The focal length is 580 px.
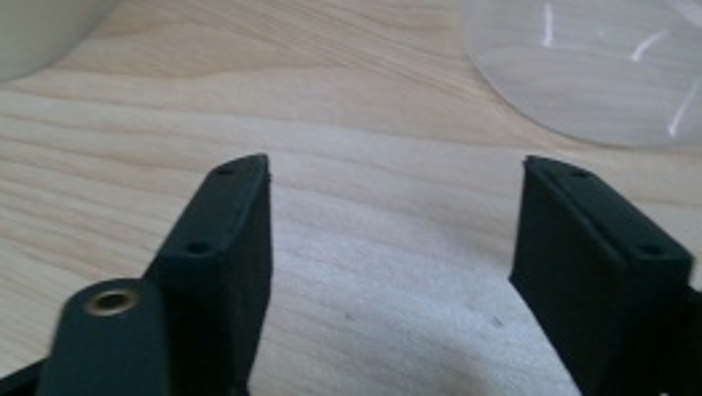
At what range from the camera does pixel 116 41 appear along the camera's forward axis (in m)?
0.177

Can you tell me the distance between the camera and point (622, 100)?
0.509ft

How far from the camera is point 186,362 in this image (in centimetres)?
7.6

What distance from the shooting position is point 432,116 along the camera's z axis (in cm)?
16.3

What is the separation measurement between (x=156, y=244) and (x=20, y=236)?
34mm

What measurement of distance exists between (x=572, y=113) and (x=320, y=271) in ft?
0.268

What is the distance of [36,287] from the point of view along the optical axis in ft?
0.444

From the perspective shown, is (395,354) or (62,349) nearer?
(62,349)

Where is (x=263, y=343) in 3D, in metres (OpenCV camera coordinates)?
(-0.019, 0.032, 0.129)

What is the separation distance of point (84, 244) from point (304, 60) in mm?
80

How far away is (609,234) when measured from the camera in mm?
76

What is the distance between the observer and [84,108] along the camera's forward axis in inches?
6.42

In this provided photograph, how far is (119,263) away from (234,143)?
43mm

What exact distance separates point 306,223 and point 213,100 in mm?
49

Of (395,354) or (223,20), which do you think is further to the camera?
(223,20)

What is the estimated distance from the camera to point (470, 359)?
12.8 cm

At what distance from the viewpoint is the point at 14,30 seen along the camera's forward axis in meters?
0.157

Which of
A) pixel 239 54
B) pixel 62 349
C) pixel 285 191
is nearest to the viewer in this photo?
pixel 62 349

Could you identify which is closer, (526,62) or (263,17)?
(526,62)

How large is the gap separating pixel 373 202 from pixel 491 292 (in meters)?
0.036

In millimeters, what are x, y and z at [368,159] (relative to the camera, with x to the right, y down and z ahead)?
(5, -10, 155)

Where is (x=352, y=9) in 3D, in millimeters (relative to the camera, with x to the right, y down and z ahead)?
(0, -61, 186)

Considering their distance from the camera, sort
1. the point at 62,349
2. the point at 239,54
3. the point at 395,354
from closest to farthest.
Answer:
the point at 62,349 → the point at 395,354 → the point at 239,54
